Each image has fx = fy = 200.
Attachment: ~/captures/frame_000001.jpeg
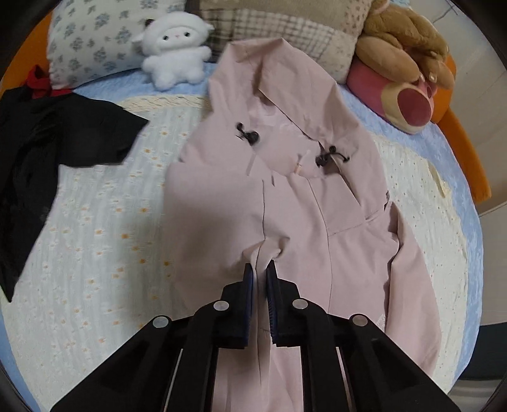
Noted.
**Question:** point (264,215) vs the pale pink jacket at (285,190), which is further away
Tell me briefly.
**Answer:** The pale pink jacket at (285,190) is the farther one.

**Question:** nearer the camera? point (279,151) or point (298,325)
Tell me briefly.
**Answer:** Point (298,325) is closest.

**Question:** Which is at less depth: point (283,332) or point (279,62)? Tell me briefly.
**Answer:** Going with point (283,332).

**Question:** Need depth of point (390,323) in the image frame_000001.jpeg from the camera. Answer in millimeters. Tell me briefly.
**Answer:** Close to 175 mm.

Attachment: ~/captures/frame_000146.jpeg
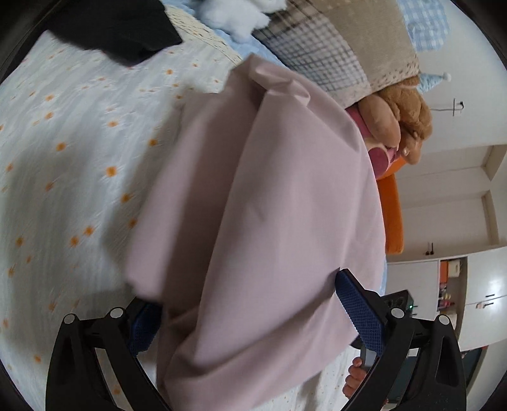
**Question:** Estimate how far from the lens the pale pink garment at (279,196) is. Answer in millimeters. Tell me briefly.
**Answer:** 83 mm from the camera.

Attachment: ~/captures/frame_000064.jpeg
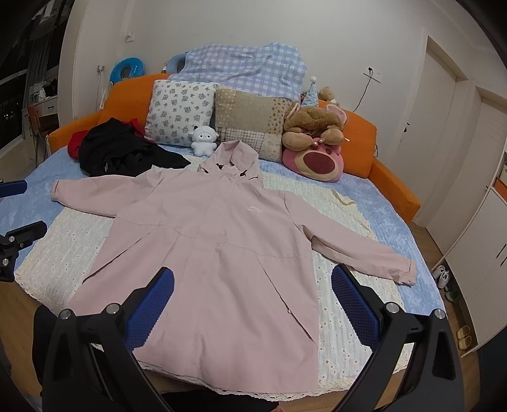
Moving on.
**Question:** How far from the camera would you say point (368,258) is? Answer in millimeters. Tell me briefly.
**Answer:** Its depth is about 530 mm.

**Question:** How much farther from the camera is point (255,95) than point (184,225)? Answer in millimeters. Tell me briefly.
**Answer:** Looks like 406 mm.

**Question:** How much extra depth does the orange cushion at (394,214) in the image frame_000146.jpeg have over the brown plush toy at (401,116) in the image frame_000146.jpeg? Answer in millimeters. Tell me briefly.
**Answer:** By about 459 mm.

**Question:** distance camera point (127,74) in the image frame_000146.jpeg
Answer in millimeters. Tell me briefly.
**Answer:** Maybe 99 mm.

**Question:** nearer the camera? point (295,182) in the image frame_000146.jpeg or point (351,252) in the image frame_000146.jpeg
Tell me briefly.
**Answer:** Going with point (295,182) in the image frame_000146.jpeg.

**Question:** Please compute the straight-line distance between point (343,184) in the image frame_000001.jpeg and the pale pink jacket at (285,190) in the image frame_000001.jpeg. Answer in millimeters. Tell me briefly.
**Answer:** I get 69 mm.

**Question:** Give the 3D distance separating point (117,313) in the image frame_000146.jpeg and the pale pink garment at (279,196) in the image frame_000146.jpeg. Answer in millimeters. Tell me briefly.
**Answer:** It comes to 90 mm.

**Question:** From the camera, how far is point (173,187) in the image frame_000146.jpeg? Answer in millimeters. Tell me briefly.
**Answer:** Around 90 mm.

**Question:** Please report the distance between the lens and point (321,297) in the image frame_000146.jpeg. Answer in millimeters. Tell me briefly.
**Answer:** Looks like 104 mm.

